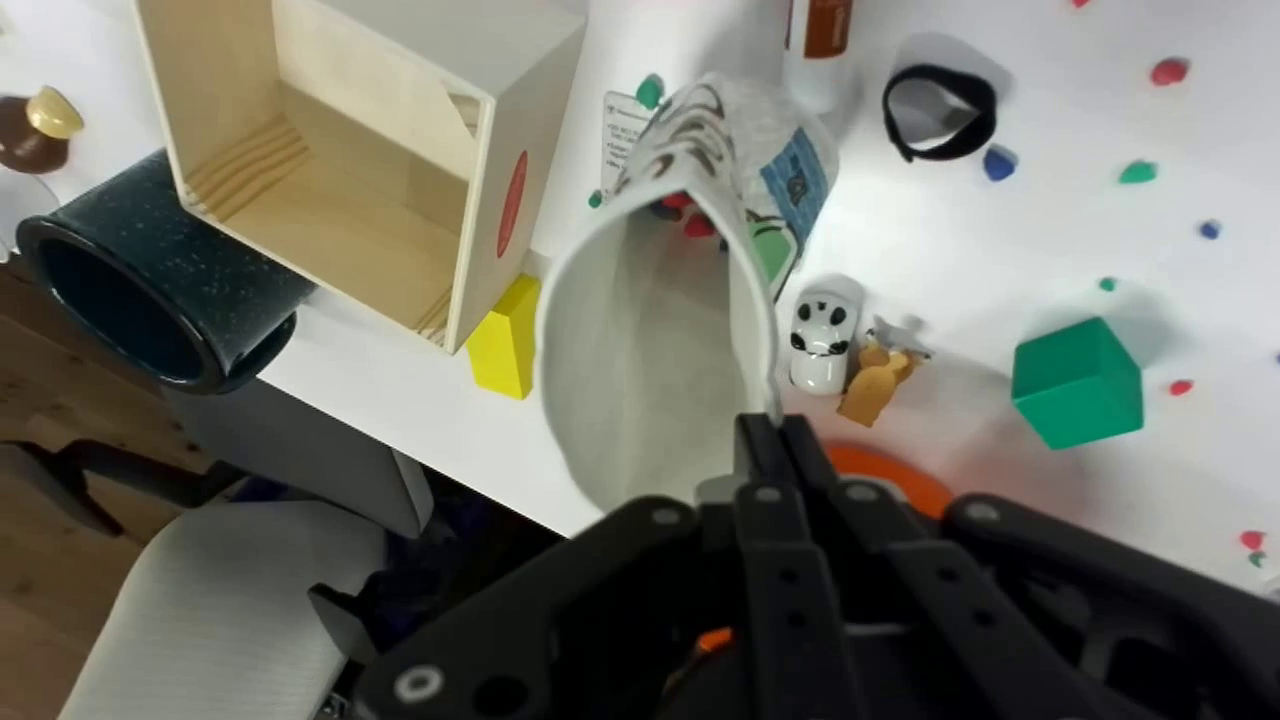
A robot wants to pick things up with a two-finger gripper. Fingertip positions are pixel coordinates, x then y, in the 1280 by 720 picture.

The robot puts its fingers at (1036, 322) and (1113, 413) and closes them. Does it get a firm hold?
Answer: Yes

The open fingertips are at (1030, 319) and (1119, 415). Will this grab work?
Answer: Yes

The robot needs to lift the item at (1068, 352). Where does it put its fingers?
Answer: [[996, 324], [1157, 412]]

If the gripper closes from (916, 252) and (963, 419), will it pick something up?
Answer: No

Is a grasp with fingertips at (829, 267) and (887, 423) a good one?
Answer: Yes

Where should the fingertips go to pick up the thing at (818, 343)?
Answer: [[776, 289], [915, 401]]

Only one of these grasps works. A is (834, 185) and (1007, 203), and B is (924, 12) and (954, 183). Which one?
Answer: B

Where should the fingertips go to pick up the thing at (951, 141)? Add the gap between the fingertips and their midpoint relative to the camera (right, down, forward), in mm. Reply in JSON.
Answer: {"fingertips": [[847, 93], [1038, 114]], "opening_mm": 55, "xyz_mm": [89, -79, 221]}

